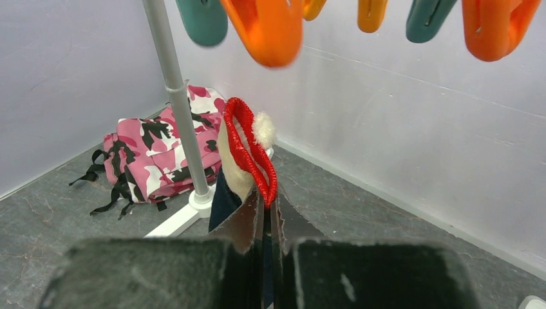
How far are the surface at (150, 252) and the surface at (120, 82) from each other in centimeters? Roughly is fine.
81 cm
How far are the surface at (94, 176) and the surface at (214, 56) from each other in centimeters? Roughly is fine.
38 cm
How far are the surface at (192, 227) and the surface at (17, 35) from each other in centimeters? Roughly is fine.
50 cm
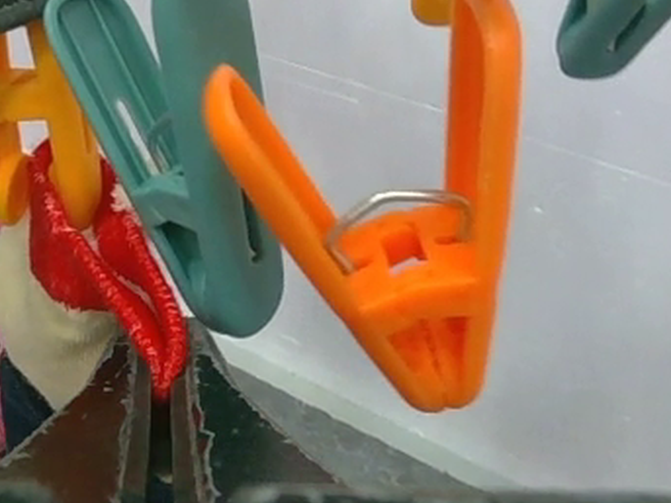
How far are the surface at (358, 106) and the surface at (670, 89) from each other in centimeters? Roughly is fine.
16 cm
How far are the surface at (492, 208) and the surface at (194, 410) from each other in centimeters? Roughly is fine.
4 cm
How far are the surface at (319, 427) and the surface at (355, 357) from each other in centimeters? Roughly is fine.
6 cm
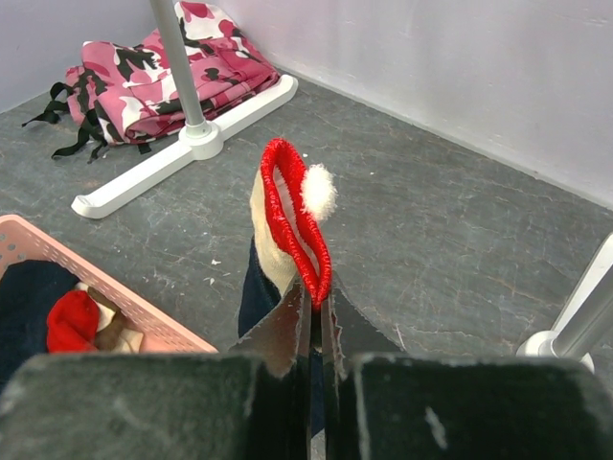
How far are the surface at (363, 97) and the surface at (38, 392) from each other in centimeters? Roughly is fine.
67 cm
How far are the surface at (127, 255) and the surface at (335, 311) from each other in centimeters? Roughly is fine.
44 cm
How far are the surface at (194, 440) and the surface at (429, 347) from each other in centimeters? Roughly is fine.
40 cm
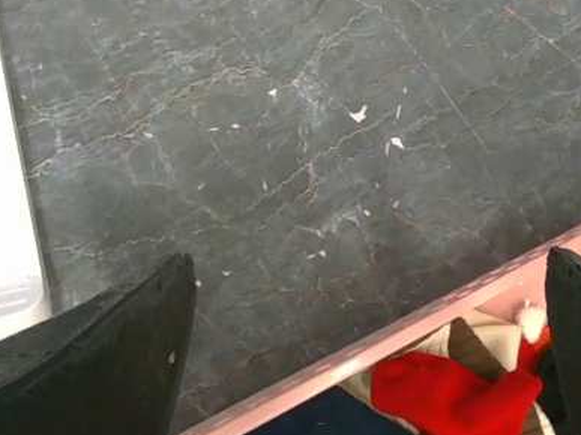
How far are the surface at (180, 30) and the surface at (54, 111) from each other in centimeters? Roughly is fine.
7 cm
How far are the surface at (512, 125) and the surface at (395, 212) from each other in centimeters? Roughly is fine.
9 cm
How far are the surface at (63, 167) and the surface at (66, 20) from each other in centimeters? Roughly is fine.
7 cm
